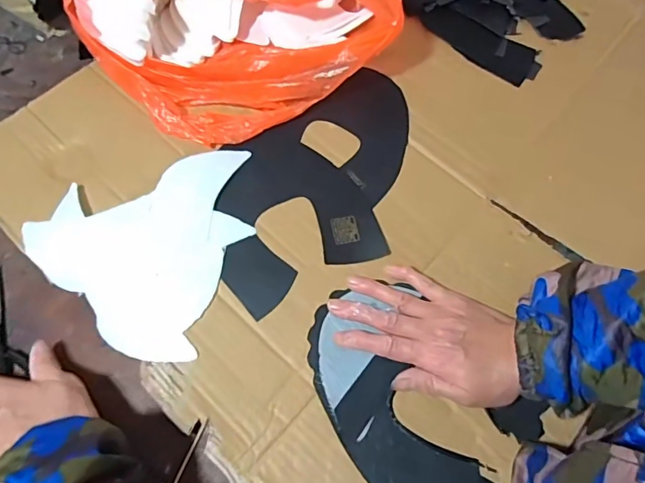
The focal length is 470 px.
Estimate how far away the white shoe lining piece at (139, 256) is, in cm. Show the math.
Endpoints: (21, 230), (255, 230)
Actual size: about 23.1 cm
Size in pixels = 255 - 21 = 234 px
Distance from the camera = focal length * actual size / size in pixels = 470 * 23.1 / 234 = 46.4 cm
